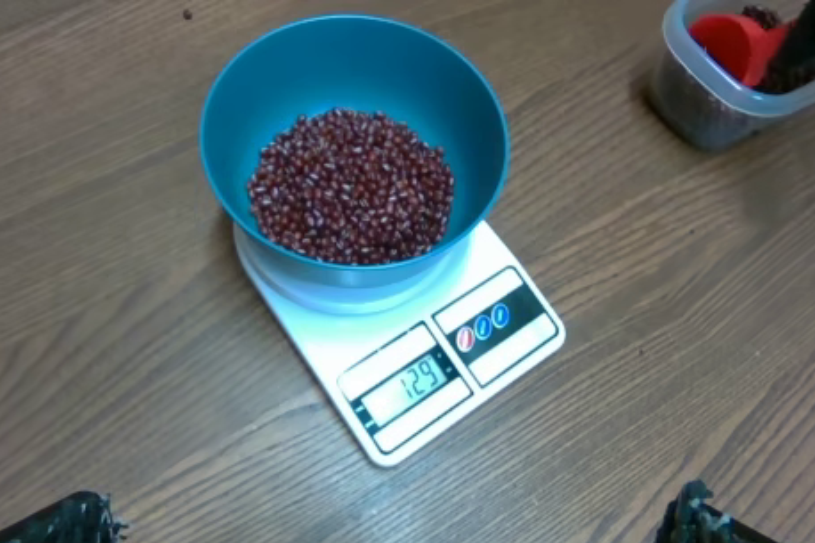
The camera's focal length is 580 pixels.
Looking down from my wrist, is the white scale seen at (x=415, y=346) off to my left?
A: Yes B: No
B
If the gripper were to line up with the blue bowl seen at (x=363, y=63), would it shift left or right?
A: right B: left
B
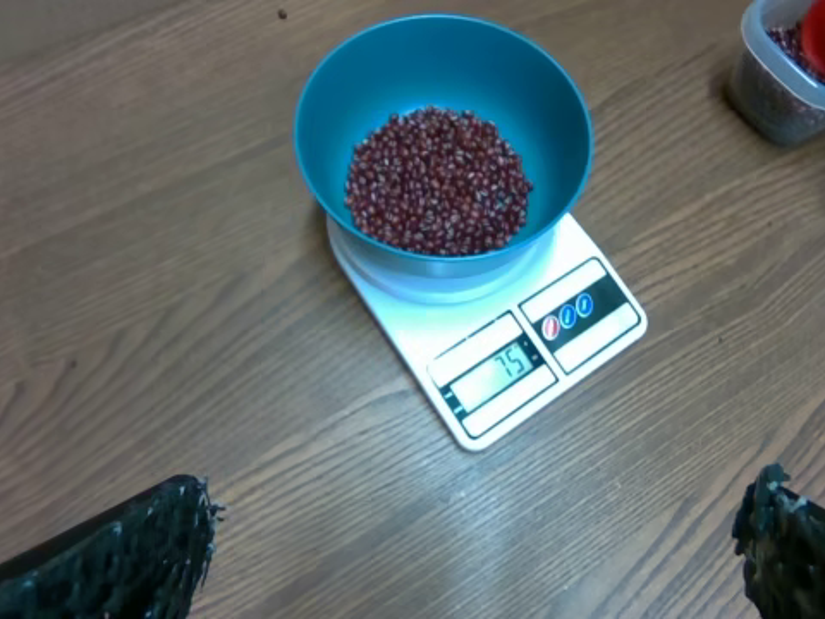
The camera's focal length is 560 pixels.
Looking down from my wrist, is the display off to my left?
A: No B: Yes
A
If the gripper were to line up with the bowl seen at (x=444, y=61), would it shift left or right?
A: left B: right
A
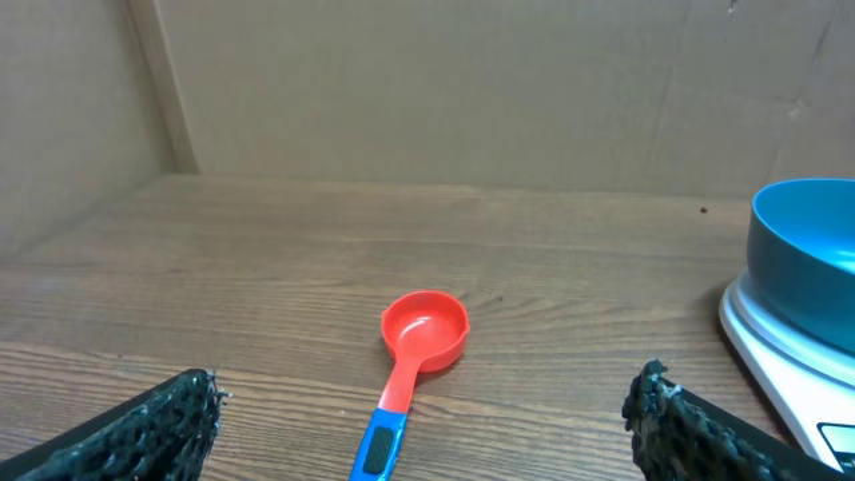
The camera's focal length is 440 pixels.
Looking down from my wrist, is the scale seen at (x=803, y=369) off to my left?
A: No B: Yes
A
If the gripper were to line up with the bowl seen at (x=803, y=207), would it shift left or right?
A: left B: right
B
